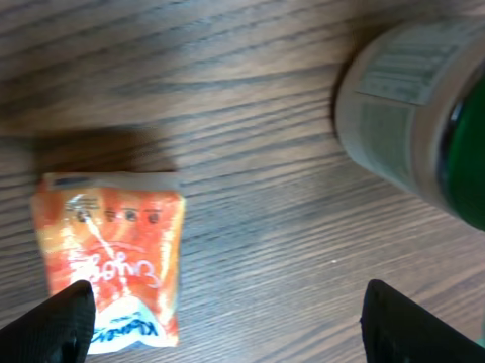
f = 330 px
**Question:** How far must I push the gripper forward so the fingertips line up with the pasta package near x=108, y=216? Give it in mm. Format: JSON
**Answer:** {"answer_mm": 25}

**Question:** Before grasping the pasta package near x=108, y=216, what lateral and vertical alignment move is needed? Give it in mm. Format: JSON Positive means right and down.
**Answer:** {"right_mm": -38, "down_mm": -12}

